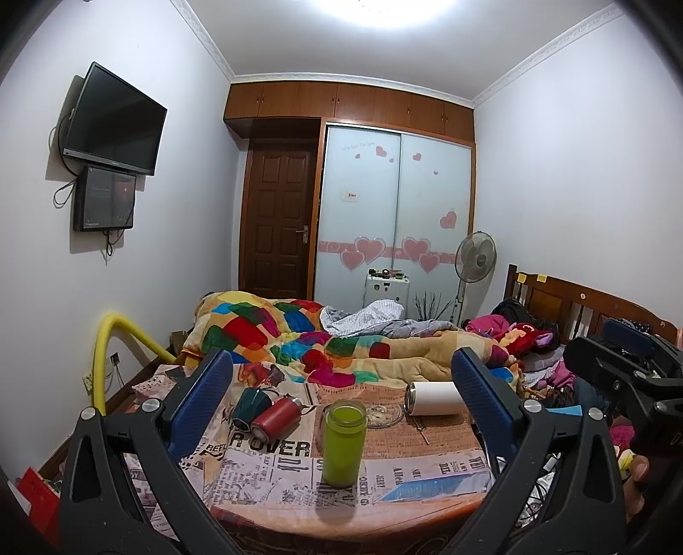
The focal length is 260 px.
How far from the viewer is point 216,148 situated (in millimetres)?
2127

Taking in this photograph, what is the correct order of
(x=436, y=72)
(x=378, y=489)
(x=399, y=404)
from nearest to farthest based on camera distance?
(x=378, y=489)
(x=399, y=404)
(x=436, y=72)

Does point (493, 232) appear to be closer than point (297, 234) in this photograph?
Yes

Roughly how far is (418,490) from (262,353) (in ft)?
2.27

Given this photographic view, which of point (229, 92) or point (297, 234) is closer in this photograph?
point (229, 92)

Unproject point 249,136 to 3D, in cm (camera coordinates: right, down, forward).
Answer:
(-107.5, -162.9, 263.6)

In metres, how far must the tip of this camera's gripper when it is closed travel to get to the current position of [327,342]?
0.98

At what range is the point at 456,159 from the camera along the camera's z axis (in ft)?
7.46

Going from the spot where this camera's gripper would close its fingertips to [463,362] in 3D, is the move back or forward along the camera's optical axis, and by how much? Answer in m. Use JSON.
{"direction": "back", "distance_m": 0.024}

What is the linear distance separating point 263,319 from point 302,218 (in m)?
2.04

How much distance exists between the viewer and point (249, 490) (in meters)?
0.32

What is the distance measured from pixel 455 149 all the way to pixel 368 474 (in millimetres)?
2721

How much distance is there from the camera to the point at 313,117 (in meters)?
2.14

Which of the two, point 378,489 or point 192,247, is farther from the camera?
point 192,247

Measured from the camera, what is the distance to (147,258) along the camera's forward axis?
1.33 meters

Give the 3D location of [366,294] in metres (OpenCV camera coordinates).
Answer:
(0.202, 0.157, 2.170)

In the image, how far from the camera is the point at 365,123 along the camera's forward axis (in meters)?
2.16

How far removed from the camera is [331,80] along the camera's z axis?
6.668 ft

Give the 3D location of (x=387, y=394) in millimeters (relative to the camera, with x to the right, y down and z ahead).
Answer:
(146, 375, 760)

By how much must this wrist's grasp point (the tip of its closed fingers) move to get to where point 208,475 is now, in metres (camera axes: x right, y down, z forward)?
(-0.242, 0.328, 0.194)

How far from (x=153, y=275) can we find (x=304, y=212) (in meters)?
1.86

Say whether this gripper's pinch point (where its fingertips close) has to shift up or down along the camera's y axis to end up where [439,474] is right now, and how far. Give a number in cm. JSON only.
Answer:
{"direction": "down", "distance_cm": 34.6}

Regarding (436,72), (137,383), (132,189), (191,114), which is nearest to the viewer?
(132,189)

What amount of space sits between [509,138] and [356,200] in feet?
4.97

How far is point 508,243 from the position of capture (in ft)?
5.83

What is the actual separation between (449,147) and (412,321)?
1.99m

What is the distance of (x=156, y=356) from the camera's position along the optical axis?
1.41 metres
